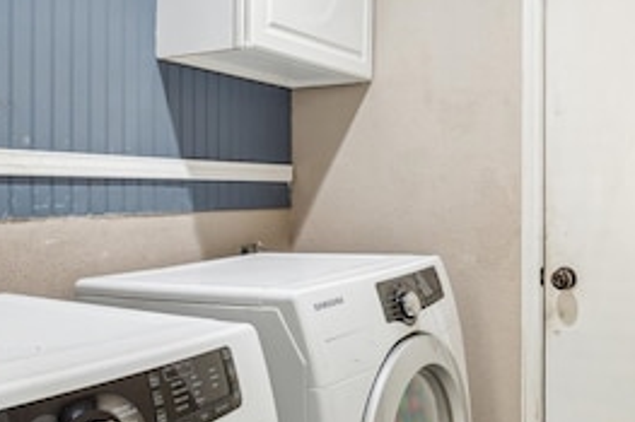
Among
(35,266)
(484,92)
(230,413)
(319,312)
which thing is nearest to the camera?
(230,413)

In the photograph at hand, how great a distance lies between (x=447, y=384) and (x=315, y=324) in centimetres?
59

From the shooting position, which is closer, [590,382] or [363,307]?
[363,307]

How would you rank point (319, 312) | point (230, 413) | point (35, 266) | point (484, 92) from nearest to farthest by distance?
1. point (230, 413)
2. point (319, 312)
3. point (35, 266)
4. point (484, 92)

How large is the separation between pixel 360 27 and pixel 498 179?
0.66 metres

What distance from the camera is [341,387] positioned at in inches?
51.1

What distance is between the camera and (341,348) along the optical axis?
1.32 m

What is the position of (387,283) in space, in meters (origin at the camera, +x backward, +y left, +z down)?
(-1.54, -0.16, 0.16)

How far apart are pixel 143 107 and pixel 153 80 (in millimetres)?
82

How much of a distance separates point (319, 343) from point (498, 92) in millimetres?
1097

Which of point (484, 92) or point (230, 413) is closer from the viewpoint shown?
point (230, 413)

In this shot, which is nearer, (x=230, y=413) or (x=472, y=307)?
(x=230, y=413)

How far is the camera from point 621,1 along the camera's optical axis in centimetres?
181

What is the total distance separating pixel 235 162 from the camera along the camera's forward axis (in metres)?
2.20

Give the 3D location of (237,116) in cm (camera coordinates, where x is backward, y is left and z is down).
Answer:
(-222, 24, -30)

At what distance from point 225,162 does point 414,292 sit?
2.73ft

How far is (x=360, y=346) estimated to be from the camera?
54.1 inches

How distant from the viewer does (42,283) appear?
1.67m

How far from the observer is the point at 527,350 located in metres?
1.97

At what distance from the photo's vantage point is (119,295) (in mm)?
1520

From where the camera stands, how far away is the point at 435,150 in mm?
2141

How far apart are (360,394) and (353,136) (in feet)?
3.76

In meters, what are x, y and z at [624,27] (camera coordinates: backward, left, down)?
(-1.81, -0.86, -0.51)
